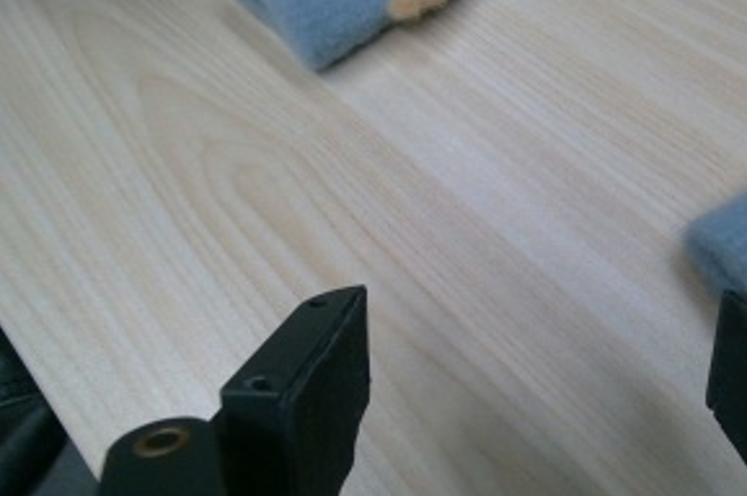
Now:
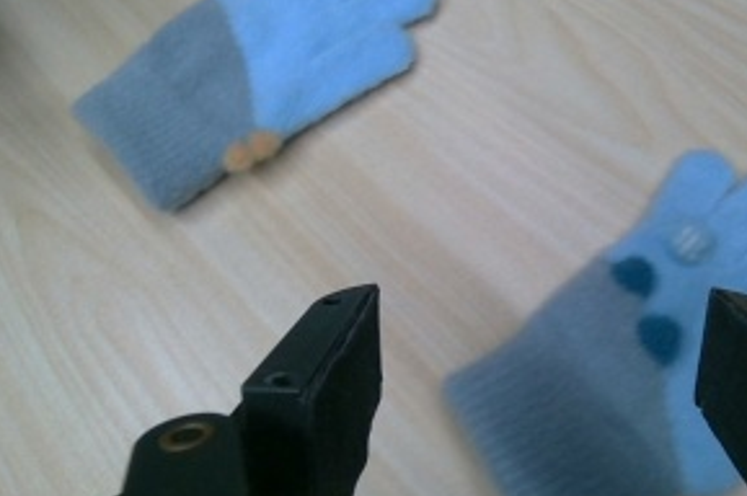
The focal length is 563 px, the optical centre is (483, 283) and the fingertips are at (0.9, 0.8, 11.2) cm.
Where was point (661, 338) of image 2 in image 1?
out of view
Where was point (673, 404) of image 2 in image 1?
out of view
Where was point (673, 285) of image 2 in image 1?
out of view
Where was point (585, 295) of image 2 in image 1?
out of view
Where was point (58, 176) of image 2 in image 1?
[183, 43]
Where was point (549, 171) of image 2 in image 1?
out of view
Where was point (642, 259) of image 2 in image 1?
out of view
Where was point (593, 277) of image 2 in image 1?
out of view
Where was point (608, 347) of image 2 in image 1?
out of view
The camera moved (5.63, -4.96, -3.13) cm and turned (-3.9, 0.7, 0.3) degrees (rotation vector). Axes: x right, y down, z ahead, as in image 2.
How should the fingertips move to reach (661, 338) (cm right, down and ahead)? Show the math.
Same point in image 1: out of view, so can't triangulate
Depth by eye ≈ 15.4 cm
Right of the camera = (x - centre x) * depth / focal length = (661 - 483) * 15.4 / 563 = 4.9 cm
Down from the camera = (y - centre y) * depth / focal length = (338 - 283) * 15.4 / 563 = 1.5 cm
Offset = (right, down, depth) - fingertips = (4.9, 1.5, 15.4) - (0.9, 0.8, 11.2) = (4.0, 0.7, 4.2) cm
Would closing now pinch that exact spot? no
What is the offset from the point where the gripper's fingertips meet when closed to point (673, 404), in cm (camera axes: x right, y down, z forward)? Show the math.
Same point in image 1: out of view, so can't triangulate
Depth by eye ≈ 14.9 cm
Right of the camera = (x - centre x) * depth / focal length = (673 - 483) * 14.9 / 563 = 5.0 cm
Down from the camera = (y - centre y) * depth / focal length = (404 - 283) * 14.9 / 563 = 3.2 cm
Offset = (right, down, depth) - fingertips = (5.0, 3.2, 14.9) - (0.9, 0.8, 11.2) = (4.1, 2.4, 3.7) cm
Would closing now pinch that exact spot? no
